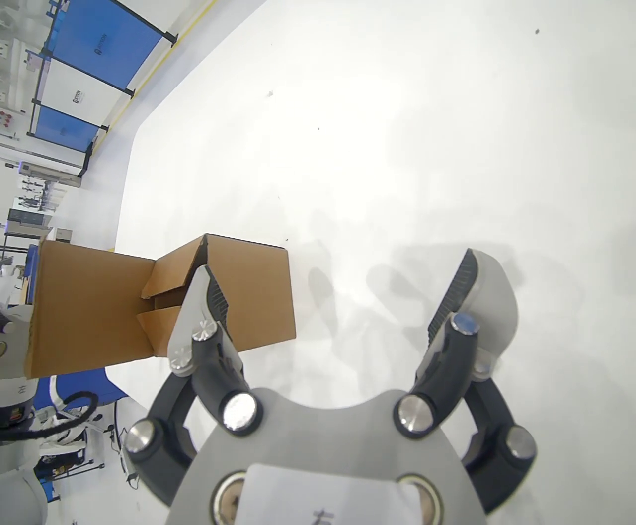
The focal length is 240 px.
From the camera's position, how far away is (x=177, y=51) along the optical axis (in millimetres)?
2802

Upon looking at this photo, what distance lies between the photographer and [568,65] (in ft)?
0.421

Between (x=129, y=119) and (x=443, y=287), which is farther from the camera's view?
(x=129, y=119)

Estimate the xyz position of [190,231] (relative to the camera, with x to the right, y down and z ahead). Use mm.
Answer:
(-191, -26, 340)

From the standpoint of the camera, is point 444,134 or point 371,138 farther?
point 371,138

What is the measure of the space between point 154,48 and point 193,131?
424.0 cm

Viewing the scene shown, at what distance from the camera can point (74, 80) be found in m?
3.058

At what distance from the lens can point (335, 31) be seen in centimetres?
23.9

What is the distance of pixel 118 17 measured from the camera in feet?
8.231

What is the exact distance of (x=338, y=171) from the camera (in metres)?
0.209

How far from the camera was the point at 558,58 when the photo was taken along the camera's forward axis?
131 mm

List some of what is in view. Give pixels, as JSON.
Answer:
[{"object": "carton", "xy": [123, 308]}]

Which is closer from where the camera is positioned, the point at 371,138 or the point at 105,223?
the point at 371,138

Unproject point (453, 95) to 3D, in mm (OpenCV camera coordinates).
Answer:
(91, -108, 164)

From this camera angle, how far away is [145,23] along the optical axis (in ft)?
8.814

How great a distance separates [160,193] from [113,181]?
3.997 m

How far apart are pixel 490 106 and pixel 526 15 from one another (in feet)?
0.230

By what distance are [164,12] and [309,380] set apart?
426.6 centimetres
